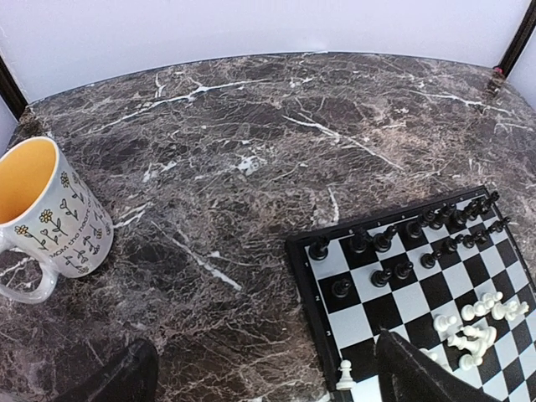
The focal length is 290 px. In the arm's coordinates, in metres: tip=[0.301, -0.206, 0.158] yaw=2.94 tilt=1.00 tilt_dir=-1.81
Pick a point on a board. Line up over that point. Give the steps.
Board: at (345, 324)
Going straight down, the gripper lands at: (257, 362)
Offset right in the picture ≈ 0.073 m
Offset up in the picture ≈ 0.029 m
Picture right, in the arm's axes = (cos(yaw), sin(yaw)) = (cos(2.94), sin(2.94)) = (-0.980, 0.200)
Picture up, in the arm's axes = (-sin(yaw), cos(yaw)) = (-0.200, -0.980)
Move = offset right · picture right + offset up · picture up = 0.073 · (-0.980, 0.200) + 0.029 · (-0.200, -0.980) = (-0.077, -0.014) m
Goal = tip + move = (0.301, -0.206) + (-0.077, -0.014) = (0.224, -0.220) m
Distance to move = √((-0.077)² + (-0.014)²) = 0.078 m
Already lined up (within 0.02 m)? 0.078 ≥ 0.02, so no
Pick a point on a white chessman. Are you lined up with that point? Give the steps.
White chessman: at (488, 334)
Going straight down, the gripper lands at: (257, 362)
Offset right in the picture ≈ 0.213 m
Offset up in the picture ≈ -0.005 m (as if seen from straight overhead; perspective puts the point's pixel above the landing spot)
Picture right, in the arm's axes = (cos(yaw), sin(yaw)) = (cos(2.94), sin(2.94)) = (-0.980, 0.200)
Picture up, in the arm's axes = (-sin(yaw), cos(yaw)) = (-0.200, -0.980)
Move = offset right · picture right + offset up · picture up = 0.213 · (-0.980, 0.200) + (-0.005) · (-0.200, -0.980) = (-0.208, 0.048) m
Goal = tip + move = (0.301, -0.206) + (-0.208, 0.048) = (0.093, -0.158) m
Distance to move = √((-0.208)² + 0.048²) = 0.213 m
Lined up (within 0.02 m)? 0.213 ≥ 0.02, so no
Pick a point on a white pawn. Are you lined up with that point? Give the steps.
White pawn: at (441, 322)
Going straight down, the gripper lands at: (257, 362)
Offset right in the picture ≈ 0.164 m
Offset up in the picture ≈ 0.017 m
Picture right, in the arm's axes = (cos(yaw), sin(yaw)) = (cos(2.94), sin(2.94)) = (-0.980, 0.200)
Picture up, in the arm's axes = (-sin(yaw), cos(yaw)) = (-0.200, -0.980)
Move = offset right · picture right + offset up · picture up = 0.164 · (-0.980, 0.200) + 0.017 · (-0.200, -0.980) = (-0.164, 0.016) m
Goal = tip + move = (0.301, -0.206) + (-0.164, 0.016) = (0.137, -0.190) m
Distance to move = √((-0.164)² + 0.016²) = 0.165 m
Lined up (within 0.02 m)? 0.165 ≥ 0.02, so no
